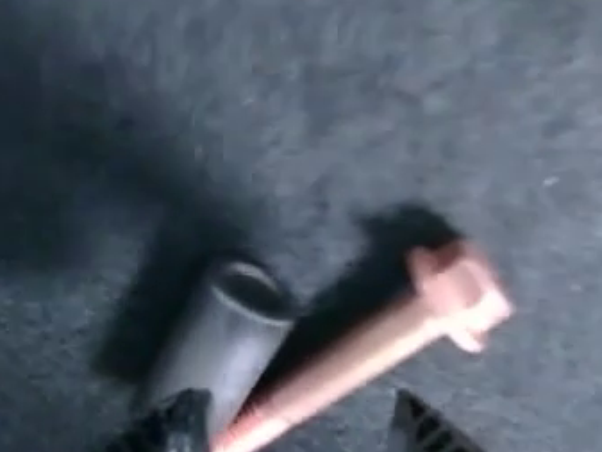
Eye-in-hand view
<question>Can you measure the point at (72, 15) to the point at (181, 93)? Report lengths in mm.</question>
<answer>Approx. 21 mm.</answer>
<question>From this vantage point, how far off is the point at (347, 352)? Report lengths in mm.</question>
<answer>Approx. 158 mm.</answer>
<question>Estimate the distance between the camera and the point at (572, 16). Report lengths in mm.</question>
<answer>Approx. 139 mm.</answer>
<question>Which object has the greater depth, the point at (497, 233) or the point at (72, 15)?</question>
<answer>The point at (497, 233).</answer>
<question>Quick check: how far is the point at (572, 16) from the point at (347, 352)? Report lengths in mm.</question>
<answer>Approx. 71 mm.</answer>
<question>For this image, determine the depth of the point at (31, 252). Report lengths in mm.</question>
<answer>Approx. 149 mm.</answer>
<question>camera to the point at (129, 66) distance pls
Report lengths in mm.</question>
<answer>Approx. 135 mm.</answer>
